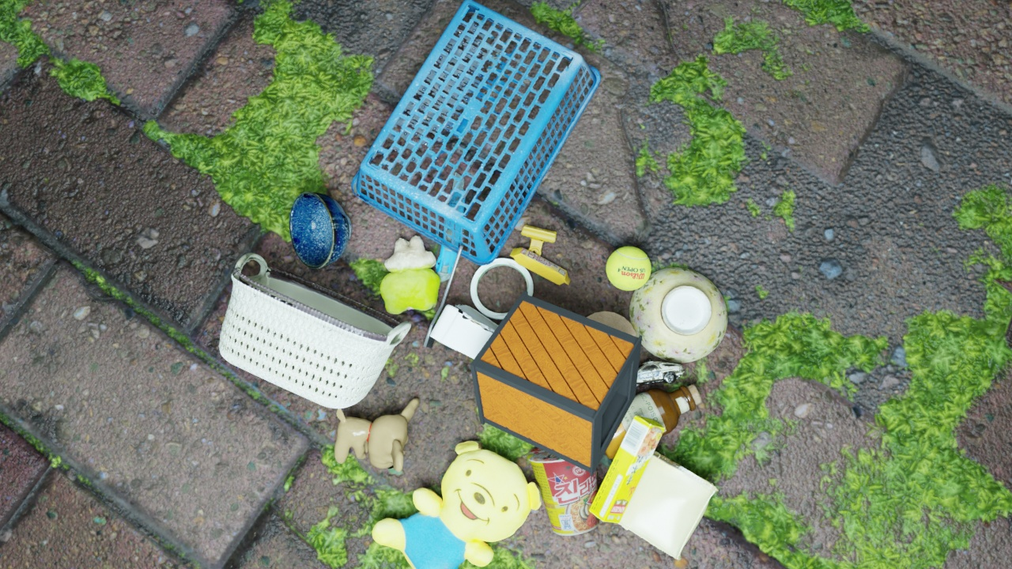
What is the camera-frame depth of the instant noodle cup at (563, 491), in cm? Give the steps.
Edges: (538, 448), (569, 535)
Physical size across the view ≈ 13.0 cm
Size in the image = √((569 - 538)² + (535 - 448)²) = 92 px
Focal length ≈ 730 px
Depth = focal length × physical size / size in the image = 730 × 13.0 / 92 = 103.2 cm
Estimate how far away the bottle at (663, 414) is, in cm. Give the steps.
Edges: (610, 442), (702, 400)
Physical size across the view ≈ 14.5 cm
Size in the image = √((702 - 610)² + (442 - 400)²) = 101 px
Depth = focal length × physical size / size in the image = 730 × 14.5 / 101 = 104.8 cm
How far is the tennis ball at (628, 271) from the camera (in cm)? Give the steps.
Edges: (605, 268), (651, 268)
Physical size across the view ≈ 6.8 cm
Size in the image = 651 - 605 = 46 px
Depth = focal length × physical size / size in the image = 730 × 6.8 / 46 = 107.9 cm
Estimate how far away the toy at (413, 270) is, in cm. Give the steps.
Edges: (415, 235), (415, 310)
Physical size across the view ≈ 11.3 cm
Size in the image = 310 - 235 = 75 px
Depth = focal length × physical size / size in the image = 730 × 11.3 / 75 = 110.0 cm
